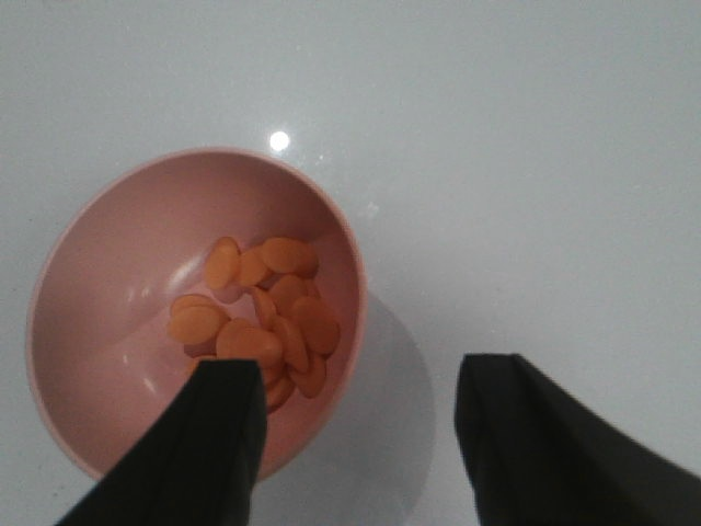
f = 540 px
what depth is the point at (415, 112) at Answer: 28.5 cm
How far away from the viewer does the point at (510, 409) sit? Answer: 9.2 cm
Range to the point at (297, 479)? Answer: 23.8 cm
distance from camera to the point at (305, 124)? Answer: 29.1 cm
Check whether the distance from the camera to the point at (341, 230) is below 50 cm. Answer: Yes
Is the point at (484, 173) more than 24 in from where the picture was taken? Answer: No
